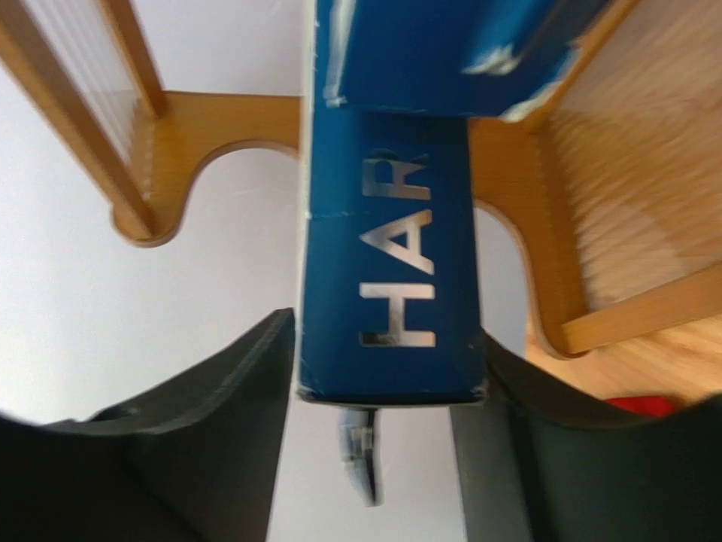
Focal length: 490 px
- Say which is nearer to the lens: pixel [486, 418] or pixel [433, 421]. Format: JSON
- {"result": "pixel [486, 418]"}
- What's the extra depth of pixel [275, 187] beyond pixel [509, 43]? Measure in centimeters. Format: JSON
- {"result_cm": 36.3}
- At what distance from the camera does pixel [67, 265] appear? Measure in centimeters. Format: JSON
- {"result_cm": 41.5}
- Please tell me the depth of pixel [359, 85] as seen from the camera. Measure in centimeters. Format: JSON
- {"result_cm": 7.8}
